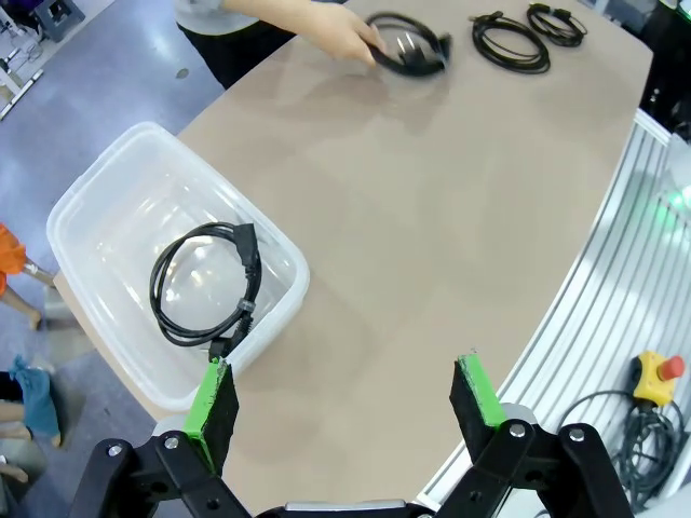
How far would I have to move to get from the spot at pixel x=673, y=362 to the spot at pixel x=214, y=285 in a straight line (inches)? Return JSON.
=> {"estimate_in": 27.8}
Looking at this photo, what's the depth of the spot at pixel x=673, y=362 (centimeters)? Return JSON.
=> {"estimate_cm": 45.3}
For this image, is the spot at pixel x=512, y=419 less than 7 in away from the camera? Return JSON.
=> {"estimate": true}
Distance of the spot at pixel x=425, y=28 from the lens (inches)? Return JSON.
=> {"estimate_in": 23.9}
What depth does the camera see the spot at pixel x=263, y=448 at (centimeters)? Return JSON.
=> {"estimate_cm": 41.9}
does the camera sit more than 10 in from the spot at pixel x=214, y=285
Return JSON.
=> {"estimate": true}
